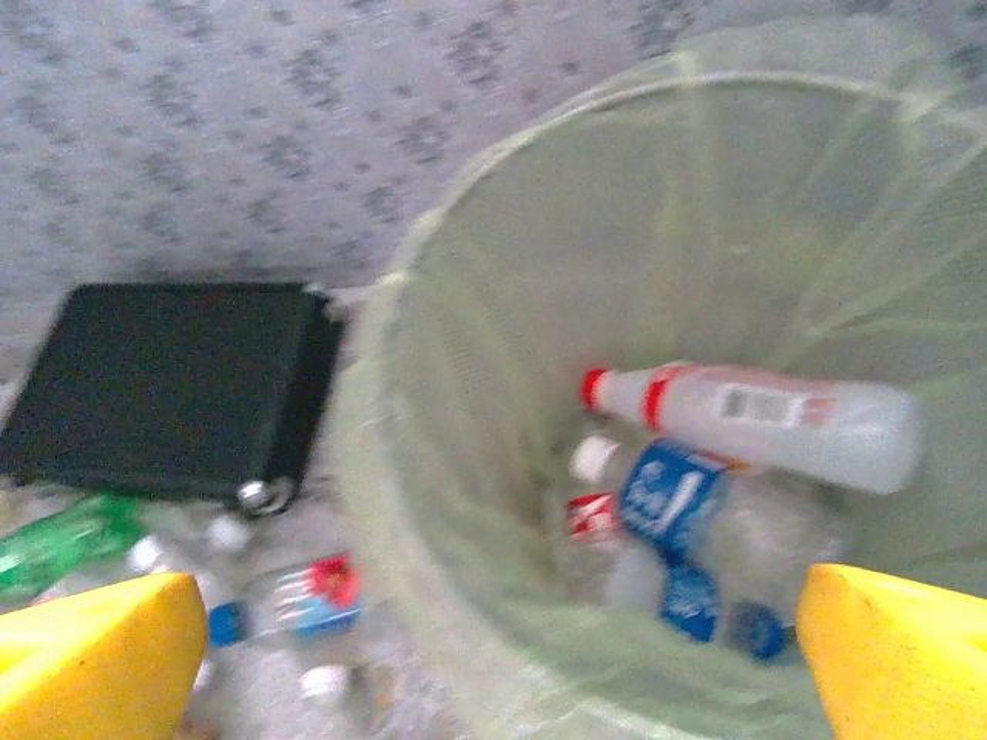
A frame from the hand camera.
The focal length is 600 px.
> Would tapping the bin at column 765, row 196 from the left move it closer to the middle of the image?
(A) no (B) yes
(A) no
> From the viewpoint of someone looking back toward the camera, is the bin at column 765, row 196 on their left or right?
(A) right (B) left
(B) left
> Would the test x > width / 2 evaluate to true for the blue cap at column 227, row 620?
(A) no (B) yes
(A) no
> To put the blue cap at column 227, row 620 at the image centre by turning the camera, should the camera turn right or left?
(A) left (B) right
(A) left
